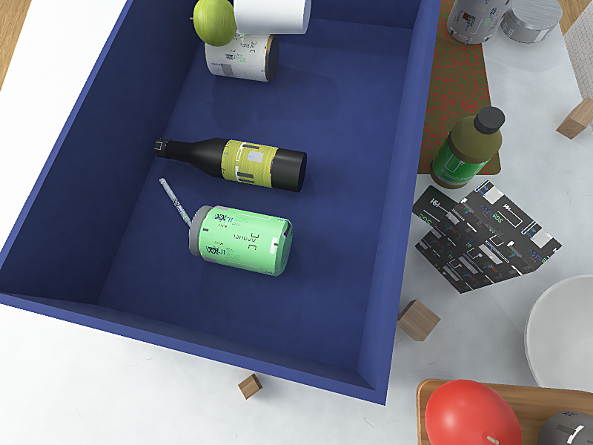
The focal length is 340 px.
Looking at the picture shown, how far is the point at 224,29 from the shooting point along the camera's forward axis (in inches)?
19.37

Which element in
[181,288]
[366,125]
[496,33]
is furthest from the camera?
[496,33]

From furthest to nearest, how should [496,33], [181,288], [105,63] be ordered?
[496,33], [181,288], [105,63]

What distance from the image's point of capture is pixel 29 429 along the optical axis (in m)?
0.452

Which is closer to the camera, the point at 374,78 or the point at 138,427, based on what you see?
the point at 138,427

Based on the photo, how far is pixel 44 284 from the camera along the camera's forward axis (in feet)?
1.310

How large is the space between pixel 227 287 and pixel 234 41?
1.259 ft

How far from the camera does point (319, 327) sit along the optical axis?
463 mm

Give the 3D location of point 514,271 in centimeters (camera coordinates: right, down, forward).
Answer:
(21.0, 4.7, 32.7)

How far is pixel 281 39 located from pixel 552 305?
0.601 meters

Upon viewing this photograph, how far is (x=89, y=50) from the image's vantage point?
2.159ft

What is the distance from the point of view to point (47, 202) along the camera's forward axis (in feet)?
1.253

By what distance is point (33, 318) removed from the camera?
49.9cm

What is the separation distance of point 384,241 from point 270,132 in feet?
0.889

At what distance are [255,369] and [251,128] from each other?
398 millimetres

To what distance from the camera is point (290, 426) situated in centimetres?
43.1

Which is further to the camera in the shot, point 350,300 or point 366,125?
point 366,125

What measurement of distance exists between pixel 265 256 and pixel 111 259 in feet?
0.830

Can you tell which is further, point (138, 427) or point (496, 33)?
point (496, 33)

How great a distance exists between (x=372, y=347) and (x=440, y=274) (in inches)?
7.33

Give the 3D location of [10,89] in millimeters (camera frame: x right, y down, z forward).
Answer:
(-539, -251, 642)

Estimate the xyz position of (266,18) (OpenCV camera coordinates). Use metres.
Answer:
(-0.043, -0.292, 0.488)

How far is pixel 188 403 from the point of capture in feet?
1.469
